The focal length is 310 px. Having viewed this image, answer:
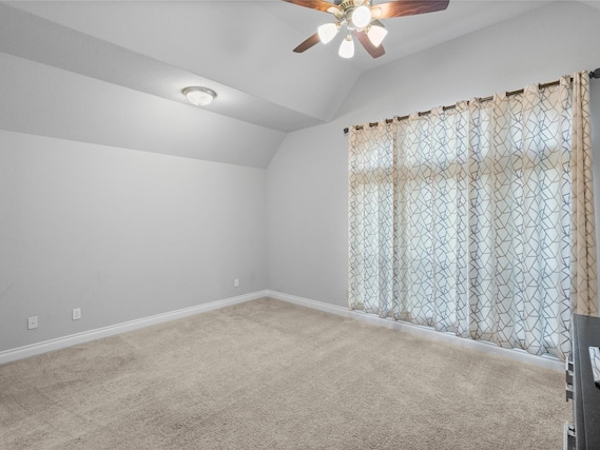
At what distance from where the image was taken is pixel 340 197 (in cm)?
420

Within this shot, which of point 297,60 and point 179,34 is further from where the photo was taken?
point 297,60

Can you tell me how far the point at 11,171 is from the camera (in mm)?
2848

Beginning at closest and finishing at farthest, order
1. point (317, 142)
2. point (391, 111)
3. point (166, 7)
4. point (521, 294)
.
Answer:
point (166, 7) → point (521, 294) → point (391, 111) → point (317, 142)

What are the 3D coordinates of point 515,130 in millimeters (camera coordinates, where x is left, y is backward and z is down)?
(-1929, -2844, -853)

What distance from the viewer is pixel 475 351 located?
306cm

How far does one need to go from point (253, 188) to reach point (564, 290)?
156 inches

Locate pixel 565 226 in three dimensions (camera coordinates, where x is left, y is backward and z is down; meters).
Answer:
(-2.19, -2.62, 0.01)

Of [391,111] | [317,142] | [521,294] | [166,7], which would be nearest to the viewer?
[166,7]

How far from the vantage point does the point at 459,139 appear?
10.2ft

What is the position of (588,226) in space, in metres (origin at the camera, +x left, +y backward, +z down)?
(-2.26, -2.49, 0.01)

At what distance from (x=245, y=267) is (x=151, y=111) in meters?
2.55

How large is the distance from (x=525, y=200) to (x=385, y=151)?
147cm

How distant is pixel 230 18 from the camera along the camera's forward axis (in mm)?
2610

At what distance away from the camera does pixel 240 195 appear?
4835 millimetres

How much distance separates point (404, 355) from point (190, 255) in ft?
9.53

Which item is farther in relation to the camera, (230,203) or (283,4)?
(230,203)

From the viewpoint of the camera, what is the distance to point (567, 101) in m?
2.60

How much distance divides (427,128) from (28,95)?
12.5ft

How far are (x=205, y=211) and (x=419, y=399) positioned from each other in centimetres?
340

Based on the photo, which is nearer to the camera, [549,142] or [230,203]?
[549,142]

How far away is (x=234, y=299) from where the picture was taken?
15.4 feet

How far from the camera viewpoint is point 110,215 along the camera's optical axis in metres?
3.51
